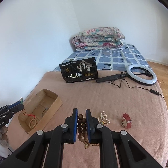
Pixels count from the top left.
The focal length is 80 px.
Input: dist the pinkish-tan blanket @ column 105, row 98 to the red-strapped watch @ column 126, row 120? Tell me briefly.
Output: Somewhere around 178mm.
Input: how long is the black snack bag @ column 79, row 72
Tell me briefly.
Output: Maybe 235mm.
